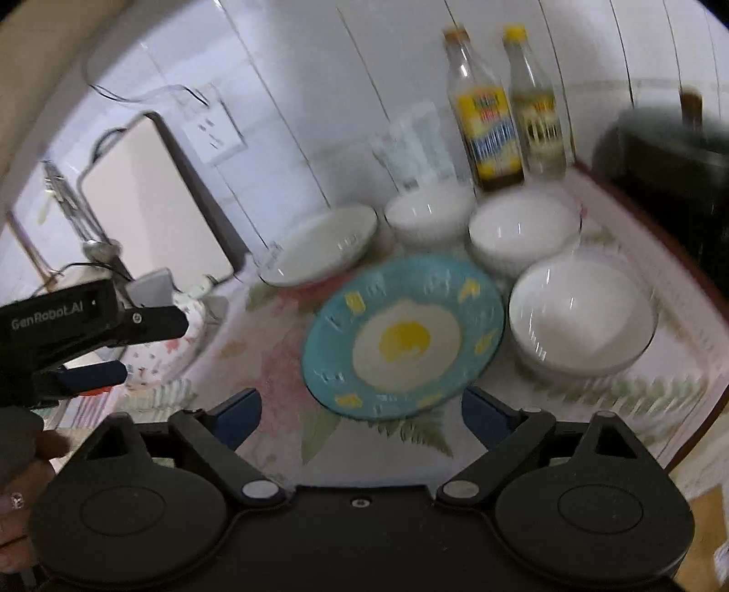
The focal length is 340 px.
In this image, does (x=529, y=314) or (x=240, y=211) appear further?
(x=240, y=211)

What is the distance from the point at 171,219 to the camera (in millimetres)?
552

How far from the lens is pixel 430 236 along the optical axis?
1.240ft

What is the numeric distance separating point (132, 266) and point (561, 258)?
776 millimetres

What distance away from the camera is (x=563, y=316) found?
249 mm

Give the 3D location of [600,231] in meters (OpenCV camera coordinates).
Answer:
(0.298, -0.106, 0.337)

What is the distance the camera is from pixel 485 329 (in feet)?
0.951

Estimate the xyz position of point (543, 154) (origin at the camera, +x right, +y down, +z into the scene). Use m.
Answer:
(0.281, -0.250, 0.425)

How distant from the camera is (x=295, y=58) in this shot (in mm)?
400

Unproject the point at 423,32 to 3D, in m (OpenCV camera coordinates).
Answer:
(0.092, -0.418, 0.362)

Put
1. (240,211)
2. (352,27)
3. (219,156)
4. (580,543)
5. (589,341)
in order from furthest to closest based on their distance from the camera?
(240,211), (219,156), (352,27), (589,341), (580,543)

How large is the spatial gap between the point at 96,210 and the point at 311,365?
2.061 feet

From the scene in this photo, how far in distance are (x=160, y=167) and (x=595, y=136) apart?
78.0cm

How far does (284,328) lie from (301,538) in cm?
40.6

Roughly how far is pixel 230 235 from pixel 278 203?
0.402ft

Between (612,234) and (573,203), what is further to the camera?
(573,203)

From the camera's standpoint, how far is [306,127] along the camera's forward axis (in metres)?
0.482

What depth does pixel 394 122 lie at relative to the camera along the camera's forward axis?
0.472m

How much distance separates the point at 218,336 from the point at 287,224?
247 millimetres

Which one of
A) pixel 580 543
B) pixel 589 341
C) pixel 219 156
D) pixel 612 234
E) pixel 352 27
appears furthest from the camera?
pixel 219 156

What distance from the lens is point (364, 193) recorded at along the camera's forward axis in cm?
56.3

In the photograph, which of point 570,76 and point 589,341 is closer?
point 589,341

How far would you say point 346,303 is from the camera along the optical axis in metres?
0.387
